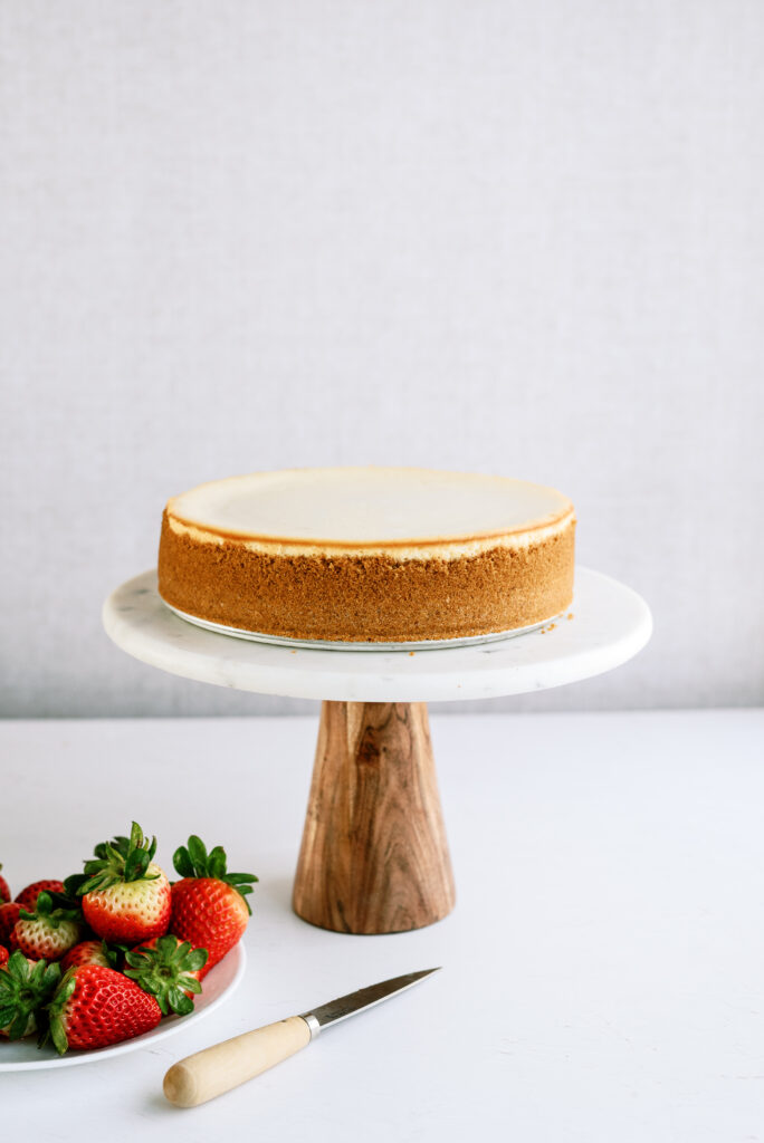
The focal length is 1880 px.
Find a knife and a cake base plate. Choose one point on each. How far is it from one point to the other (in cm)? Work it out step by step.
Knife: at (269, 1044), depth ≈ 93.3 cm
Cake base plate: at (378, 668), depth ≈ 96.7 cm
Difference across the image ≈ 19.3 cm
Depth difference = 96.7 - 93.3 = 3.4 cm
Straight-line distance = sqrt(difference across the image^2 + depth difference^2) = sqrt(19.3^2 + 3.4^2) = 19.6 cm
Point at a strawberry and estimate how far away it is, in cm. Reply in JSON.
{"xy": [208, 900], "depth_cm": 97.9}
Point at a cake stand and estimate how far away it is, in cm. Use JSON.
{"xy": [382, 732], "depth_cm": 108.2}
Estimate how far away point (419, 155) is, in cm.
141.5
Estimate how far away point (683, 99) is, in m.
1.43
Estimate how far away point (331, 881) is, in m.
1.09
